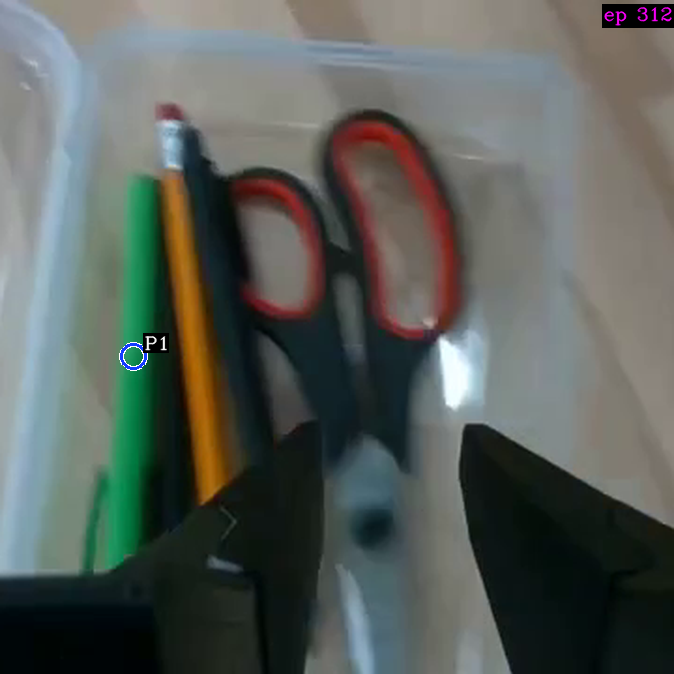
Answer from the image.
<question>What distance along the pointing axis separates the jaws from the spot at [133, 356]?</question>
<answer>6.3cm</answer>
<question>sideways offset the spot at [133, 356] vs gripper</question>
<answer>left: 6.8cm</answer>
